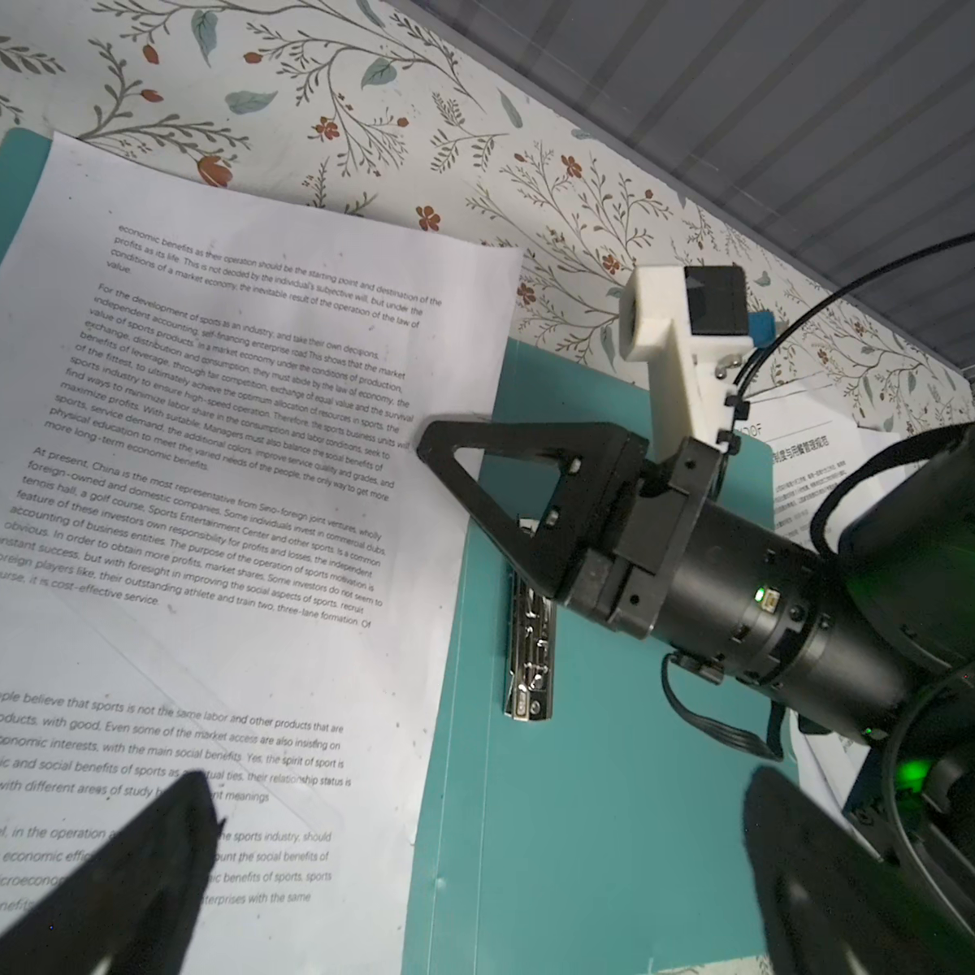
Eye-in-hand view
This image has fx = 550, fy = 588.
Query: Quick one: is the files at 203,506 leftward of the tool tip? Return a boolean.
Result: true
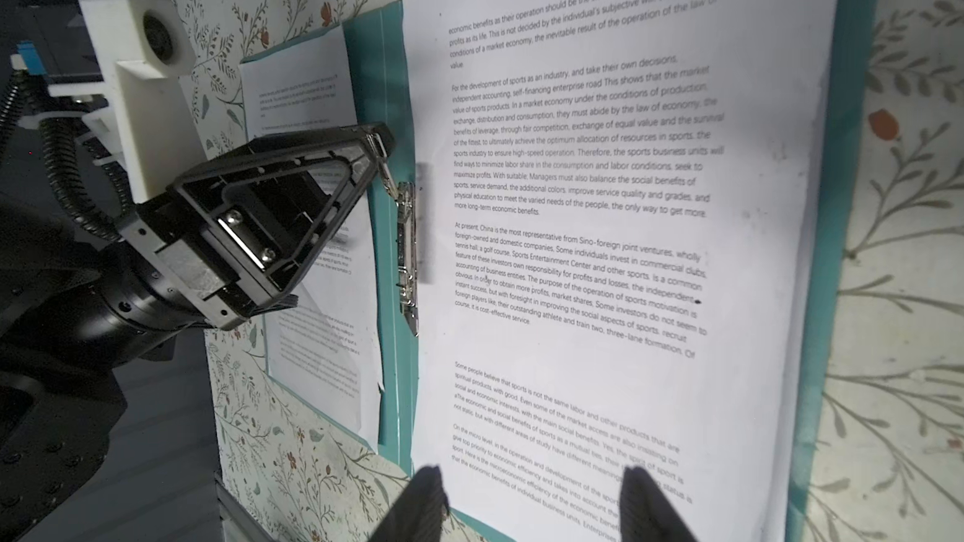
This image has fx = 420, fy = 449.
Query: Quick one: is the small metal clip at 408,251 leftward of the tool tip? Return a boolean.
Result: true
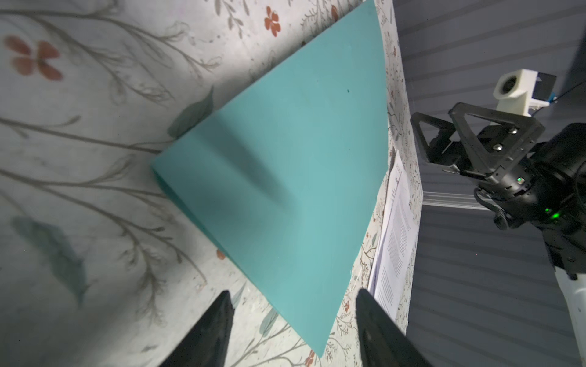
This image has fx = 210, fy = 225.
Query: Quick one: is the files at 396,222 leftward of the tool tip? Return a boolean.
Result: false
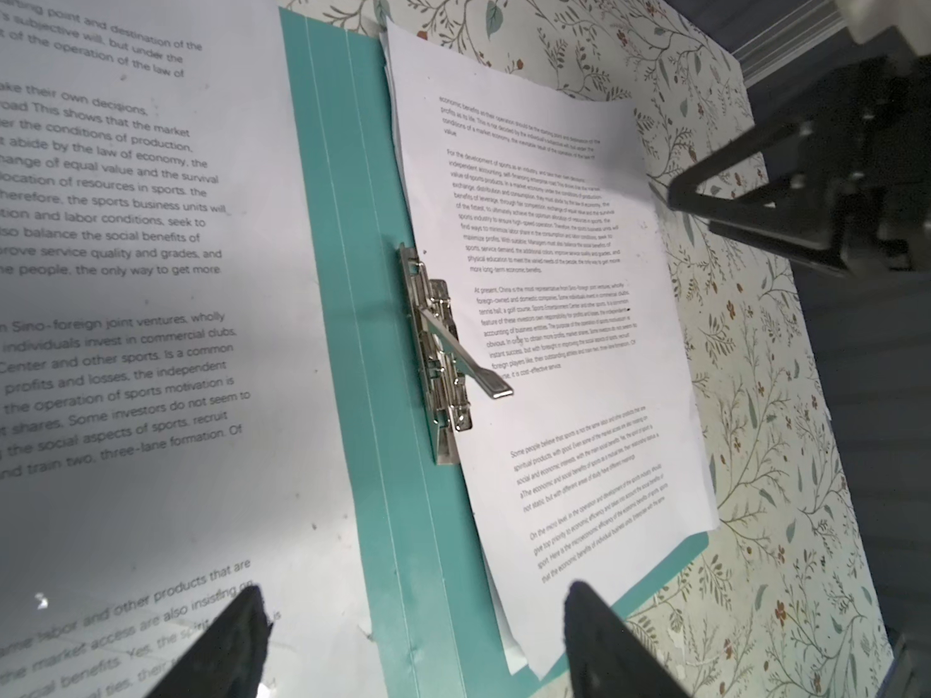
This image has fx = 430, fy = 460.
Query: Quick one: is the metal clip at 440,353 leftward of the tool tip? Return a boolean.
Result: false
